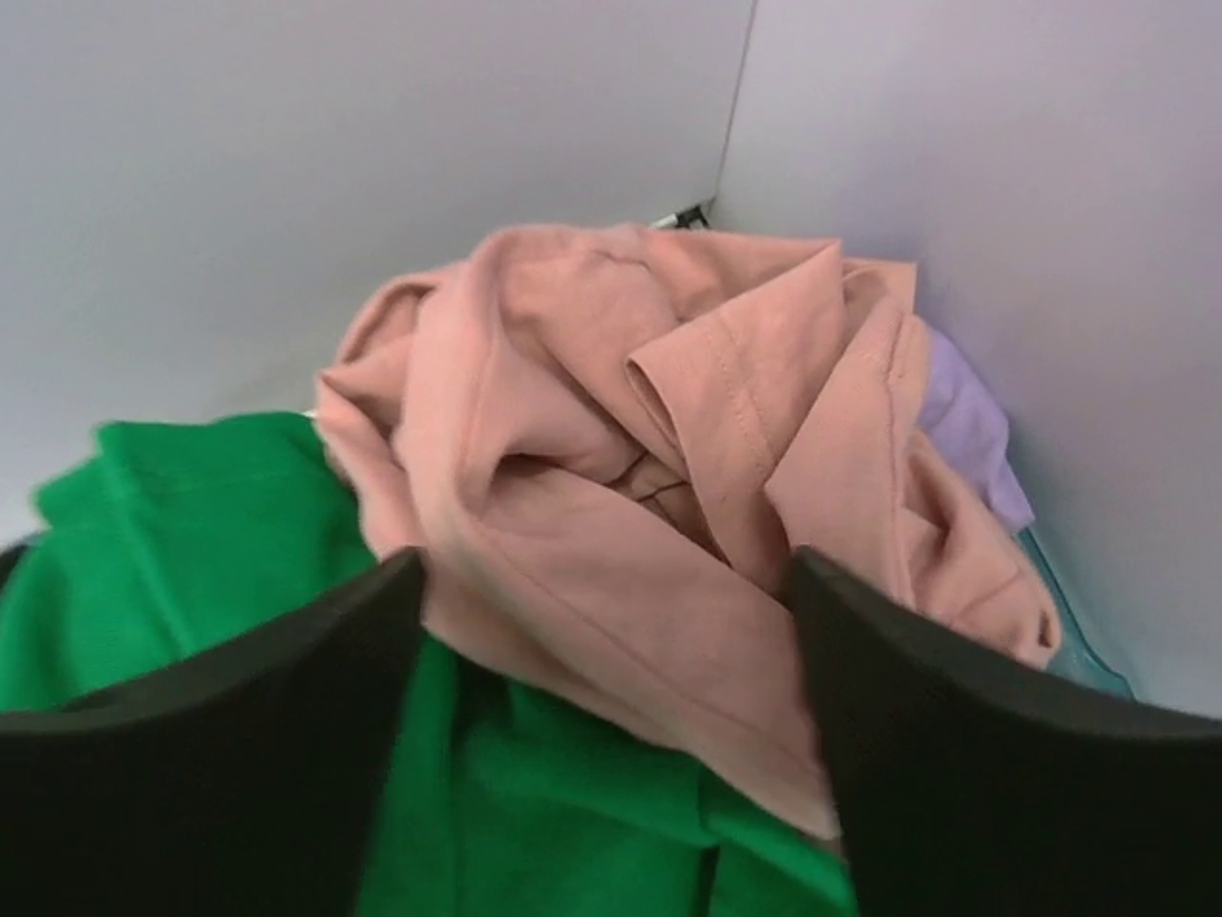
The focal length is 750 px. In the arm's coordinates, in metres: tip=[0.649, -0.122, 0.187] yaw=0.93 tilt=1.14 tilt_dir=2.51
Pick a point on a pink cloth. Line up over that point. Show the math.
Pink cloth: at (608, 421)
Where the gripper would land: (605, 566)
Gap right in the picture ~ 0.000 m
Gap up in the picture ~ 0.039 m
Picture right, in the arm's axes = (cos(yaw), sin(yaw)) = (cos(0.93), sin(0.93)) = (0.598, 0.802)
Picture up, in the arm's axes = (-sin(yaw), cos(yaw)) = (-0.802, 0.598)
Move = gap right * picture right + gap up * picture up = 0.000 * (0.598, 0.802) + 0.039 * (-0.802, 0.598) = (-0.031, 0.023) m
Goal = tip + move = (0.649, -0.122) + (-0.031, 0.023) = (0.618, -0.099) m
Distance to move = sqrt((-0.031)**2 + 0.023**2) = 0.039 m
Lined up to begin with (within 0.02 m)? 0.039 >= 0.02, so no
